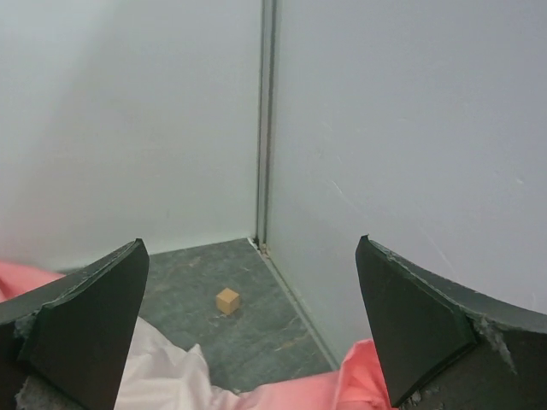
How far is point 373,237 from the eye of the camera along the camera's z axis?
49.2cm

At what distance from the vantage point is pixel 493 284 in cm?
33.5

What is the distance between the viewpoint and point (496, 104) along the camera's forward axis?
311mm

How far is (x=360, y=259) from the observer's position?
14.8cm

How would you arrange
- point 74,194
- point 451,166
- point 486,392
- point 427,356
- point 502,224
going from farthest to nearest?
point 74,194
point 451,166
point 502,224
point 427,356
point 486,392

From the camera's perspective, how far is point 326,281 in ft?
2.052

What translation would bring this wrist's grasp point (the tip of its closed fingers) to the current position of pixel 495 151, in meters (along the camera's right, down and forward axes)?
(0.195, -0.062, 0.168)

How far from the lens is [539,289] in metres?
0.298

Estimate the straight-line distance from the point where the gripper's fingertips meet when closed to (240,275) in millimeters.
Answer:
616

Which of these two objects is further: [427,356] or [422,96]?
[422,96]

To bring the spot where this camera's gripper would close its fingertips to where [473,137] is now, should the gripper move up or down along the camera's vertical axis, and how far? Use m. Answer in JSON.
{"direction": "up", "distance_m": 0.077}

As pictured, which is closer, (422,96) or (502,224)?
(502,224)

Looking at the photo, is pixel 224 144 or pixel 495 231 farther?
pixel 224 144

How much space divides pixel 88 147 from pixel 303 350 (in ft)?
1.730

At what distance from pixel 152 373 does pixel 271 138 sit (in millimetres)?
489

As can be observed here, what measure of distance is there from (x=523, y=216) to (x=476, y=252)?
57 mm

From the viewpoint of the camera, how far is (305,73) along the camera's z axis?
0.602 meters

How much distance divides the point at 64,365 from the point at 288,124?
2.085 feet

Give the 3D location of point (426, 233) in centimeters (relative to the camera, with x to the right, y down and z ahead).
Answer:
(16.3, 3.1, 40.3)

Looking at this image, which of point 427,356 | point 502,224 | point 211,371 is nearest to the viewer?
point 427,356

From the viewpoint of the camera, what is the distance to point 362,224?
50.6cm

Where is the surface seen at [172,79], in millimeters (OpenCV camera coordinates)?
(-189, -234, 677)

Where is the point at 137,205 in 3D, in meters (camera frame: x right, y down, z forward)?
(-0.285, 0.001, 0.757)

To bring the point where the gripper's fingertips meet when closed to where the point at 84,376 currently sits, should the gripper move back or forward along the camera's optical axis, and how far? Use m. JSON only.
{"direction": "back", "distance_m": 0.058}

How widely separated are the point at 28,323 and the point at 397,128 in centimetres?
41.5

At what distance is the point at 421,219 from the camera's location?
15.98 inches

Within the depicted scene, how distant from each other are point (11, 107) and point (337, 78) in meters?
0.537
